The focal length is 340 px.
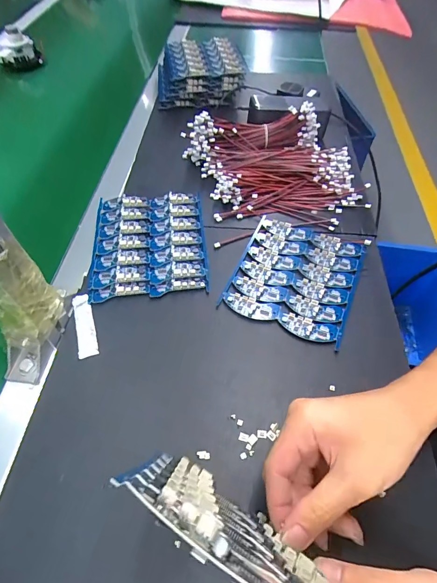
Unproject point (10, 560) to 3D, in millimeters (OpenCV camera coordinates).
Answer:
(-159, 206, 262)

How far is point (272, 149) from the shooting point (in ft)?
1.713

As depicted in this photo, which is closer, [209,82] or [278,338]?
[278,338]

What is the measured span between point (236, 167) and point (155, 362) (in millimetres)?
312

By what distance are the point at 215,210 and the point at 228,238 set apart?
5.1 cm

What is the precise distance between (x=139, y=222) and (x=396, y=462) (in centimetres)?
37.3

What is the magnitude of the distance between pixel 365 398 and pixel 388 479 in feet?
0.158

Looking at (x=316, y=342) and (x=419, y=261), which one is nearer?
(x=316, y=342)

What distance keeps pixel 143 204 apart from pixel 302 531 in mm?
404

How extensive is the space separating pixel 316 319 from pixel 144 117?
503 millimetres

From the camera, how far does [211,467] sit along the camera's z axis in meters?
0.295

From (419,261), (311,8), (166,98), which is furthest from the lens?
(419,261)

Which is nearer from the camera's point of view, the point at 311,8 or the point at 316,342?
the point at 316,342

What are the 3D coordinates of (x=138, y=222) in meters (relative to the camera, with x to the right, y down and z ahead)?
(-0.104, -0.090, 0.446)

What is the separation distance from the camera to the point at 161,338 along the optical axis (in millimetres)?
372

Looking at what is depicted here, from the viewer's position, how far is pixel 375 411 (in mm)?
221

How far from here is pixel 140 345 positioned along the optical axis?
36.4cm

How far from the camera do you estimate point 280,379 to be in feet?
1.120

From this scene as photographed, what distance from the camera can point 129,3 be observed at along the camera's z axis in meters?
1.620

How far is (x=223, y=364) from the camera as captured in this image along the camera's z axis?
0.353 m

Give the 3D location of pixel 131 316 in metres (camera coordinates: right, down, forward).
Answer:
(-0.097, 0.027, 0.383)

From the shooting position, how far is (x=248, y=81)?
59.6 centimetres

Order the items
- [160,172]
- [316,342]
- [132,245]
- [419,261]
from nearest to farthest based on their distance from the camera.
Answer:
[316,342]
[132,245]
[160,172]
[419,261]
